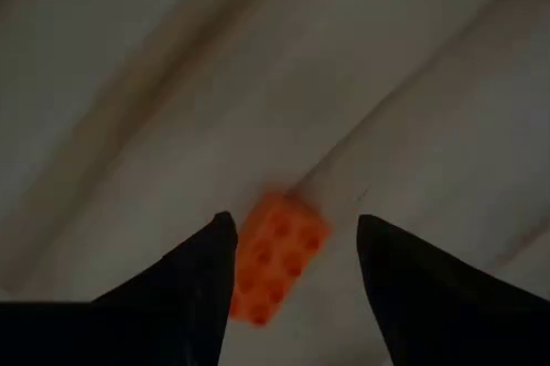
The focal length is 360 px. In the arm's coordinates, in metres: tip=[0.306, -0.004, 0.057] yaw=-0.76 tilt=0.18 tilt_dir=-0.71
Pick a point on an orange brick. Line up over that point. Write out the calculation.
Orange brick: pixel (276, 255)
Where the gripper would land: (266, 167)
Gap right in the image ≈ 0.001 m
Gap up in the image ≈ -0.036 m
Image right, in the arm's axes = (cos(yaw), sin(yaw)) = (cos(-0.76), sin(-0.76)) = (0.725, -0.689)
Image up, in the arm's axes = (-sin(yaw), cos(yaw)) = (0.689, 0.725)
Move = gap right · image right + gap up · image up = 0.001 · (0.725, -0.689) + (-0.036) · (0.689, 0.725) = (-0.024, -0.027) m
Goal = tip + move = (0.306, -0.004) + (-0.024, -0.027) = (0.282, -0.031) m
Length of the move = √((-0.024)² + (-0.027)²) = 0.036 m
Lined up before moving (within 0.02 m)? 0.036 ≥ 0.02, so no
